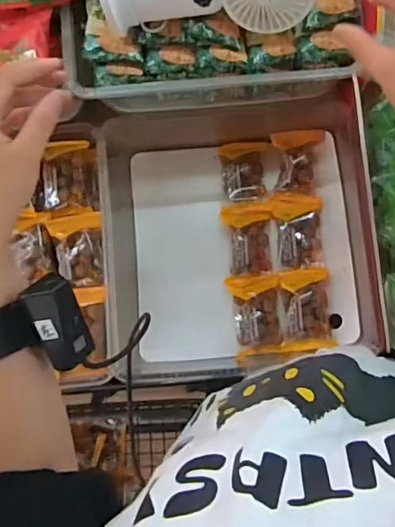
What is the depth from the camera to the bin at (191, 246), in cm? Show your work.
Edges: (233, 104), (233, 368)
True size across the view ≈ 32.5 cm
Size in pixels = 368 - 104 = 264 px
Focal length ≈ 490 px
Depth = focal length · true size / size in pixels = 490 · 32.5 / 264 = 60.3 cm
